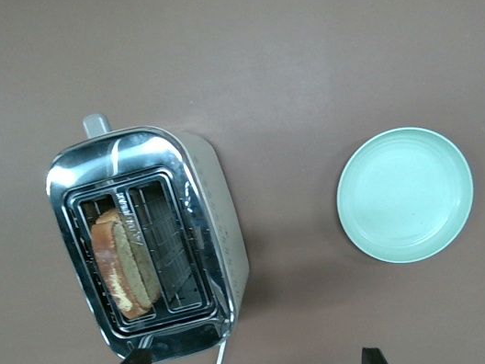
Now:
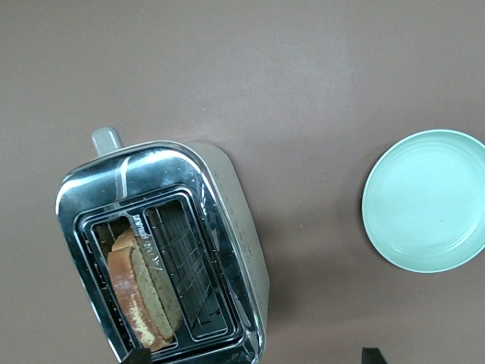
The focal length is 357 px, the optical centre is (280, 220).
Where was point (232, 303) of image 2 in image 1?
[206, 278]
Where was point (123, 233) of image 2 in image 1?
[108, 211]
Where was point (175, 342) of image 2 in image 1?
[153, 313]
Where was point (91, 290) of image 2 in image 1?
[76, 262]
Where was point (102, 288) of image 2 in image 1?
[87, 260]
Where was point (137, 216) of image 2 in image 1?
[121, 194]
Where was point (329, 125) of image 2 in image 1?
[308, 121]
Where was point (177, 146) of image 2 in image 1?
[160, 132]
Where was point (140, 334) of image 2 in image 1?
[118, 299]
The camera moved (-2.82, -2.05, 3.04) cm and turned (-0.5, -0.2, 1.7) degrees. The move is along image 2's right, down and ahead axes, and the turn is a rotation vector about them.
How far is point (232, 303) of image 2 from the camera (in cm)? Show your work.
Same point in image 1: (206, 278)
Lens distortion: small
Without the rotation = (206, 278) rotated by (0.5, 0.2, -1.7) degrees = (209, 277)
Shift in y = 277 - 303 = -26 px
Pixels from centre = 277 - 220 = 57 px
Depth = (focal length × move down - pixels from centre × move ahead) / shift = (357 × (-2.05) - 57 × 3.04) / (-26) = (-731.85 - 173.28) / (-26) = -905.13 / (-26) = 34.8 cm
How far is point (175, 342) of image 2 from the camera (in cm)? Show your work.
Same point in image 1: (153, 313)
Lens distortion: small
Without the rotation = (153, 313) rotated by (0.5, 0.2, -1.7) degrees = (157, 313)
Shift in y = 313 - 342 = -29 px
Pixels from centre = 313 - 220 = 93 px
Depth = (focal length × move down - pixels from centre × move ahead) / shift = (357 × (-2.05) - 93 × 3.04) / (-29) = (-731.85 - 282.72) / (-29) = -1014.57 / (-29) = 35.0 cm
